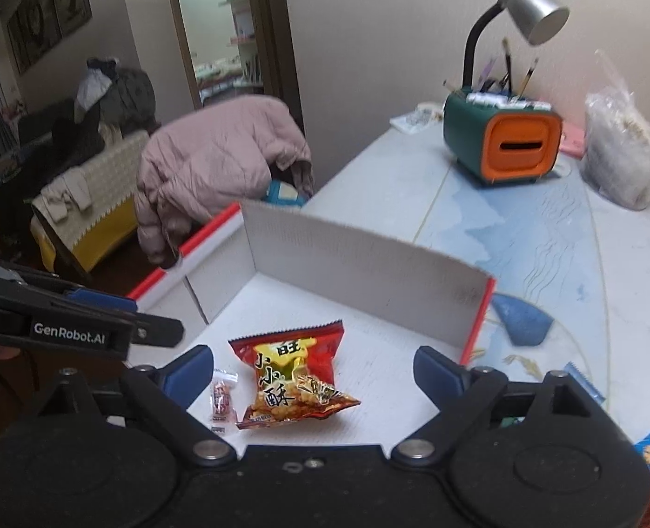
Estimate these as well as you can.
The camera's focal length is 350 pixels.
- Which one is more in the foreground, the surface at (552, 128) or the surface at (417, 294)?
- the surface at (417, 294)
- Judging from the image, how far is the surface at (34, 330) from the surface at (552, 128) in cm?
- ~69.0 cm
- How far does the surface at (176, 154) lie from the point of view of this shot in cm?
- ~92.5 cm
